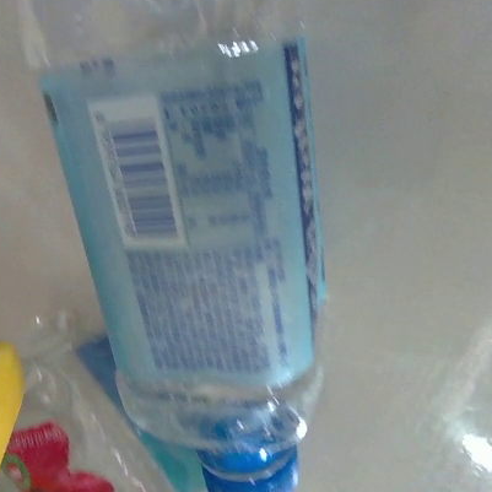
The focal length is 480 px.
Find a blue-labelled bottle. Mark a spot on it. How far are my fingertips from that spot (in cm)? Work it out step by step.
Where the fingertips would meet: at (260, 370), depth ~ 9.4 cm
Blue-labelled bottle: at (167, 53), depth ~ 8.9 cm
Ahead = object depth - fingertip depth = 8.9 - 9.4 = -0.5 cm
Right of the fingertips ~ -1.7 cm
Down from the fingertips ~ -6.0 cm
Straight-line distance = sqrt(ahead**2 + right**2 + down**2) = sqrt((-0.5)**2 + (-1.7)**2 + (-6.0)**2) = 6.3 cm
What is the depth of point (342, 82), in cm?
13.9
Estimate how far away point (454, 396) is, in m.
0.17
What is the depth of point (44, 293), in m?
0.19
